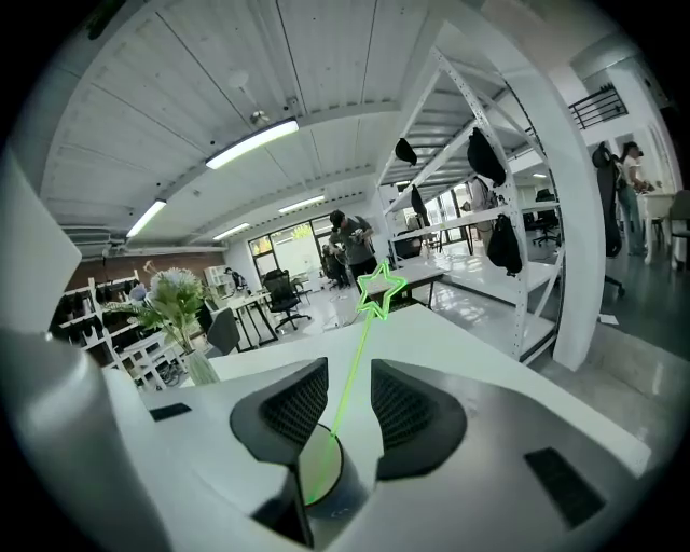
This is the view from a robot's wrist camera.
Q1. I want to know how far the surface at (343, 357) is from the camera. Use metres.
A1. 0.44 meters

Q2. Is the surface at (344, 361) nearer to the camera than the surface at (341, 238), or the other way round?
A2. the surface at (344, 361)

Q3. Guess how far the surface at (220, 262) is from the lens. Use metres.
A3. 5.00 meters

